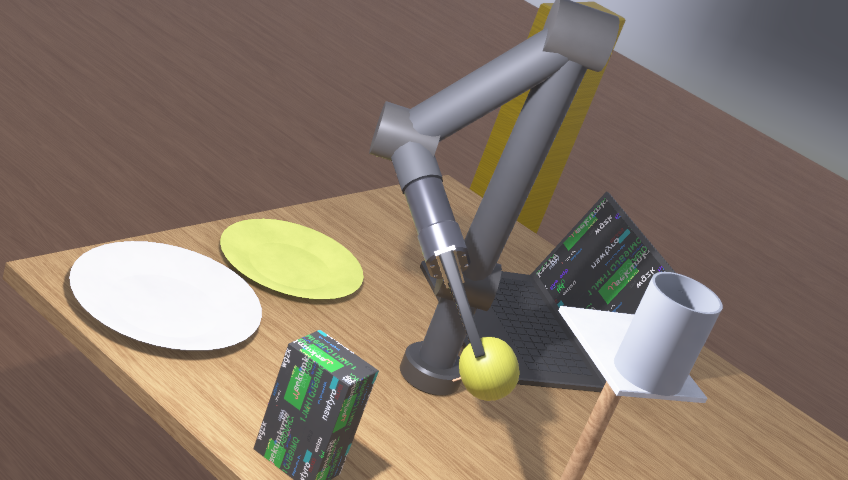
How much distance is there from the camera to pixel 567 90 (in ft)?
5.00

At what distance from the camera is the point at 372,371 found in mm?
1487

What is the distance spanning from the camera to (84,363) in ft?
9.03

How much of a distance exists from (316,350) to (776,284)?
10.532ft

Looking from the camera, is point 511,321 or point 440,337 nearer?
point 440,337

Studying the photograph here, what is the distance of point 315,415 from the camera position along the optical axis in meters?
1.48

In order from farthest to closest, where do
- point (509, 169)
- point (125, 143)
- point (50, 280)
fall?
point (125, 143), point (50, 280), point (509, 169)

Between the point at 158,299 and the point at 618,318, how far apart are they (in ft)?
2.17

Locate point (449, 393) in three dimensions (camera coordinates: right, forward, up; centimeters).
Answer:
(3.6, 179.1, -21.5)

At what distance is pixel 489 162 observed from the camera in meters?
2.95

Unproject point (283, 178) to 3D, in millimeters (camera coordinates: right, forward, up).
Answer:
(-425, 3864, 186)

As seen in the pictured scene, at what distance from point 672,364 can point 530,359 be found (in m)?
0.62

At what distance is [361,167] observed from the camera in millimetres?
4123

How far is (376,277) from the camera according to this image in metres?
2.03

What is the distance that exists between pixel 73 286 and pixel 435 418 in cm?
51.4

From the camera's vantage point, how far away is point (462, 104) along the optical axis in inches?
60.16
